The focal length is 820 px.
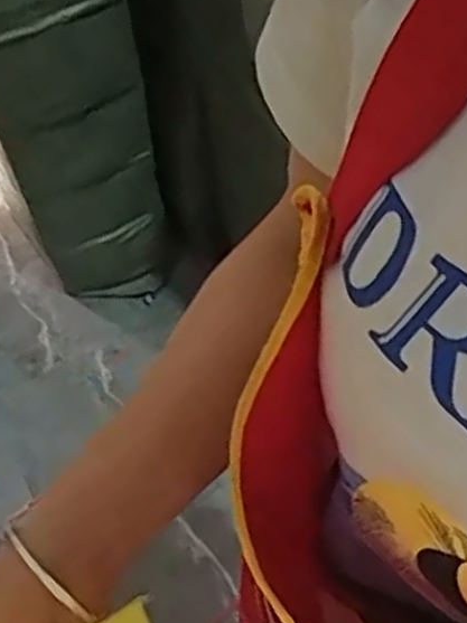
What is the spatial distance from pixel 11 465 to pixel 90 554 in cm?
122.5

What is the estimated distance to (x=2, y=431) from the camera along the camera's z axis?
1.55 meters

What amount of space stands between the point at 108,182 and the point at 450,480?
1.36 metres

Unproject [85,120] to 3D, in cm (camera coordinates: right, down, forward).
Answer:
(-23.9, -30.8, 135.7)

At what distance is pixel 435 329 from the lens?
0.20m

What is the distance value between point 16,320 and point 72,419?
269 millimetres

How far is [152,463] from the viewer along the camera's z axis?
38.3 cm

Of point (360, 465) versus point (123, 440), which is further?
point (123, 440)

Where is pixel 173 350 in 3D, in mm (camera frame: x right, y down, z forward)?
(-29, 20, 401)

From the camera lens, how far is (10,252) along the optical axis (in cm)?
178.3

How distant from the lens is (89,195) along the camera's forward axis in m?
1.50

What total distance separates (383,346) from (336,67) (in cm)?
12.6

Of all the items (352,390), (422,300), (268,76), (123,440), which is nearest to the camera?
(422,300)

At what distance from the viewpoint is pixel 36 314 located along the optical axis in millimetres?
1704

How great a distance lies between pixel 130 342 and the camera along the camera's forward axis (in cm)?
168.7

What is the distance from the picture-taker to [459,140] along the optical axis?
20.1cm

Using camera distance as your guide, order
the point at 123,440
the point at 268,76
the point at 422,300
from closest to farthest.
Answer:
the point at 422,300 < the point at 268,76 < the point at 123,440

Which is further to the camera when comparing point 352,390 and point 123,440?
point 123,440

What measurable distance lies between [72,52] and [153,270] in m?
0.56

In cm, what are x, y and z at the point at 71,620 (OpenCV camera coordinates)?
(-7.0, 13.3, 34.6)

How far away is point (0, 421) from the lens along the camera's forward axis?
5.141 ft

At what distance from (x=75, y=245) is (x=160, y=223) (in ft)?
0.58

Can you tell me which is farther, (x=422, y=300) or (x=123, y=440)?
(x=123, y=440)
